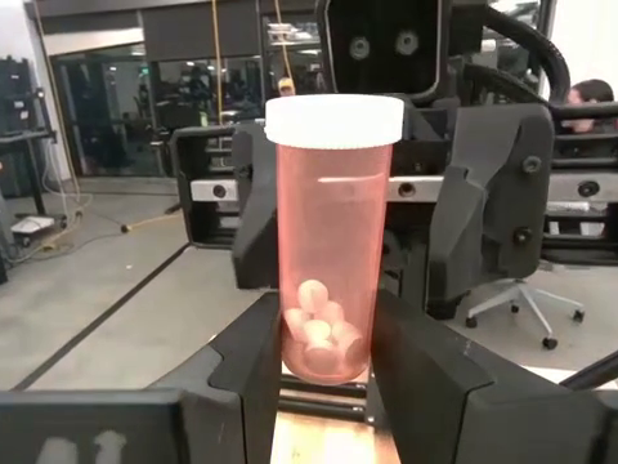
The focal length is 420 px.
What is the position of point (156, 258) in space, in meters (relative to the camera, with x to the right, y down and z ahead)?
(-1.361, 0.234, 3.626)

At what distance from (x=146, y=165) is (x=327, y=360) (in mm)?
5681

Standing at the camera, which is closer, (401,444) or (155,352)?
(401,444)

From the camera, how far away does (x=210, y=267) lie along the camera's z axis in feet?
11.120

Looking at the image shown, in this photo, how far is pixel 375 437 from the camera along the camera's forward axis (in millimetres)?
656

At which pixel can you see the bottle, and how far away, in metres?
(328, 245), 0.086 metres

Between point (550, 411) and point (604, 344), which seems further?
point (604, 344)

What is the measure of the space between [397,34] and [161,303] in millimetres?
2921

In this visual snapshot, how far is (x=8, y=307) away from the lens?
2910 millimetres

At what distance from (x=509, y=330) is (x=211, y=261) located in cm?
226.0

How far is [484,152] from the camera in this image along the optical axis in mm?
136

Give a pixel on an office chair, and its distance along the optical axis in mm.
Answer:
[532, 303], 2635 mm

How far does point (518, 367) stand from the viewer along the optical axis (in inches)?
2.58

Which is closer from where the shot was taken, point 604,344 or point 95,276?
point 604,344

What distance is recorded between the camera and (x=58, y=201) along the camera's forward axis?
189.64 inches

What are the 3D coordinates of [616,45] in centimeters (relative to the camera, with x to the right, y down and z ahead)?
(285.2, -173.5, 404.6)

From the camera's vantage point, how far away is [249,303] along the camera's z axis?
2.817 meters

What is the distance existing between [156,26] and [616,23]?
4.488 meters

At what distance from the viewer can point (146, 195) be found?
209.90 inches
